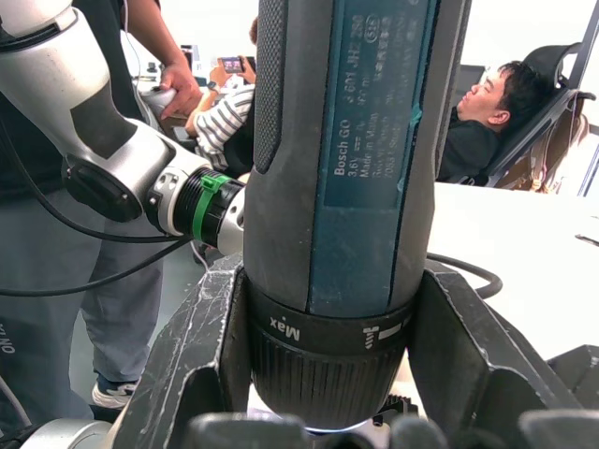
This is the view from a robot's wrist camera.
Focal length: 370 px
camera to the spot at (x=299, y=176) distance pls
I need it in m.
0.061
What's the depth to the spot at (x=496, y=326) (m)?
0.063
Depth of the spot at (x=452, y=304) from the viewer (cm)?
6.6
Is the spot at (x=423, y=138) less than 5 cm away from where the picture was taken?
nope
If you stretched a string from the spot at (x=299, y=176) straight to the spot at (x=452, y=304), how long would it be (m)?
0.036
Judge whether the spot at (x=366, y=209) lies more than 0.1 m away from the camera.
nope
